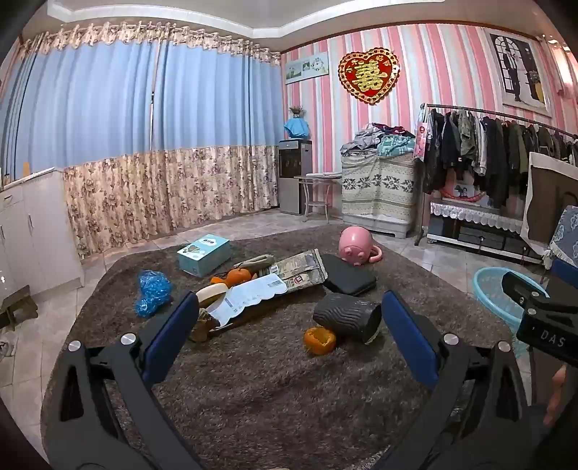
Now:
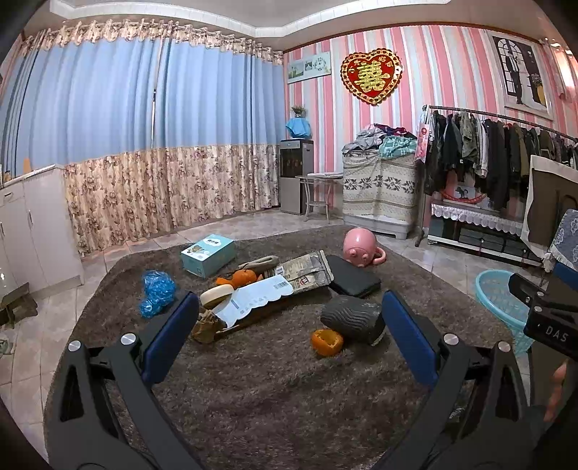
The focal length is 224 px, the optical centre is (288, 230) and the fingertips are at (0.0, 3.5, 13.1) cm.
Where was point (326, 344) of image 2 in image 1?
[319, 343]
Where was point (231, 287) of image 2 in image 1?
[225, 286]
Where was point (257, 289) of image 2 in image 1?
[250, 287]
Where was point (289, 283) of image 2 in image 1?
[283, 282]
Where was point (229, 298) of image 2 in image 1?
[223, 296]
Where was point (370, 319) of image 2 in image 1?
[362, 317]
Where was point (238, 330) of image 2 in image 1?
[231, 328]
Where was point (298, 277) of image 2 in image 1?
[293, 276]
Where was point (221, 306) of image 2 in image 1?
[215, 304]
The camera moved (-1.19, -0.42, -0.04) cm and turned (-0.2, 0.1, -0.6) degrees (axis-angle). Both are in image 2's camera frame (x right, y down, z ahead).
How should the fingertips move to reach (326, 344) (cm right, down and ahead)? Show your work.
Match in image 1: (319, 343)
Lens distortion: too large to triangulate
Depth ≈ 24.6 cm
Right of the camera ≈ 4.7 cm
Down from the camera ≈ 14.0 cm
From the fingertips = (right, down, depth) − fingertips = (4.7, 14.0, 24.6) − (0.0, 3.5, 13.1) = (4.7, 10.5, 11.5) cm
If I closed now, would that point be between the fingertips? no
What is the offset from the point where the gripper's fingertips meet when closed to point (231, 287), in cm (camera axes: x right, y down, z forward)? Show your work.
Match in image 1: (225, 286)
Lens distortion: small
Corrected for the turn = (225, 286) rotated by (0.2, -0.1, 0.6) degrees = (224, 285)
Parallax in x = 224 − 231 = -7 px, too small to triangulate
Depth ≈ 34.9 cm
Right of the camera ≈ -9.4 cm
Down from the camera ≈ 9.4 cm
From the fingertips = (right, down, depth) − fingertips = (-9.4, 9.4, 34.9) − (0.0, 3.5, 13.1) = (-9.4, 5.9, 21.8) cm
If I closed now, would that point be between the fingertips? no
